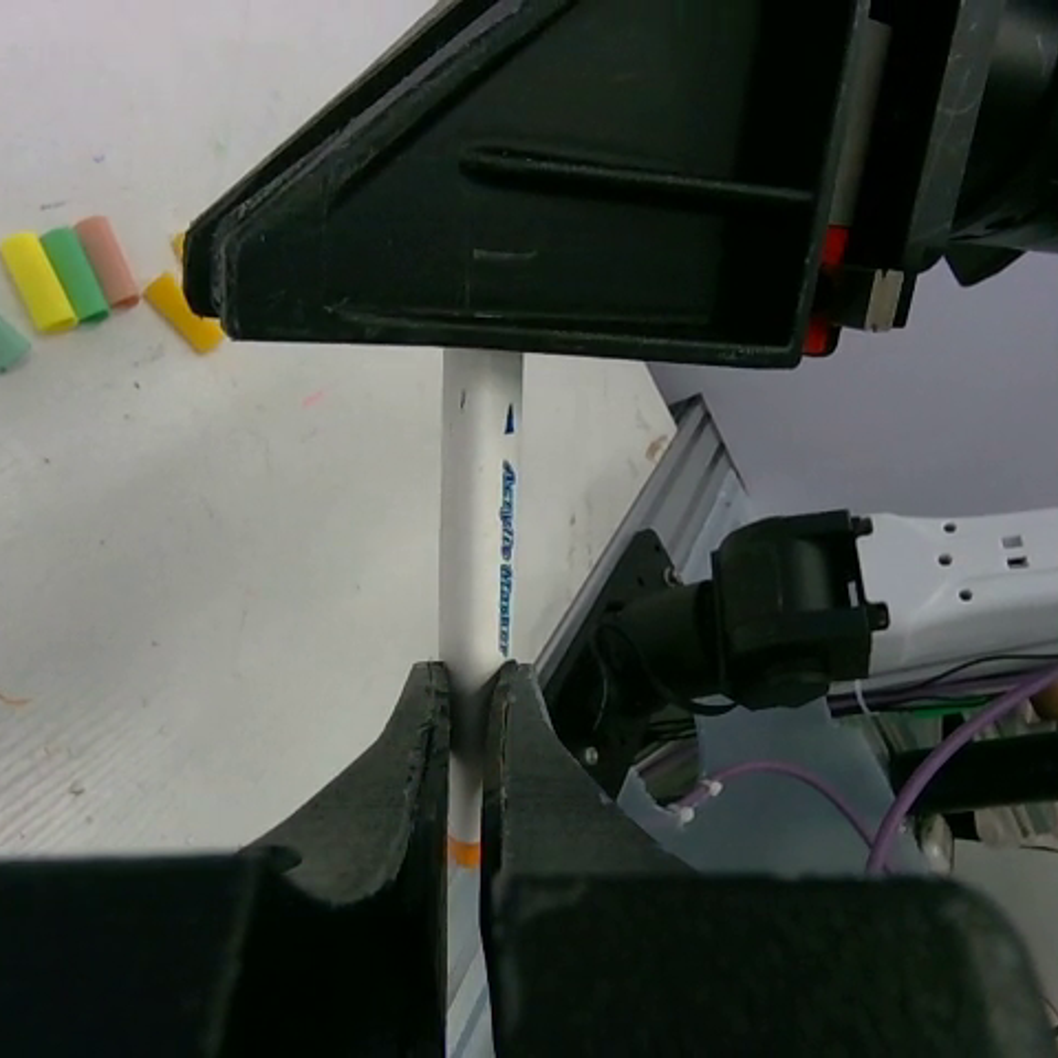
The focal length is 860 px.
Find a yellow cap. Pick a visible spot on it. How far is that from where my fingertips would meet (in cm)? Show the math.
Where the fingertips would meet: at (493, 678), depth ~ 14.8 cm
Yellow cap: at (34, 276), depth ~ 27.4 cm
Ahead = object depth - fingertip depth = 27.4 - 14.8 = 12.6 cm
Right of the fingertips ~ -15.5 cm
Down from the fingertips ~ -10.8 cm
Total distance = sqrt(ahead**2 + right**2 + down**2) = sqrt(12.6**2 + (-15.5)**2 + (-10.8)**2) = 22.7 cm
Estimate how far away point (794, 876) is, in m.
0.03
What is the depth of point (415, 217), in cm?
10.8
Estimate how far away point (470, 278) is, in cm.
11.3
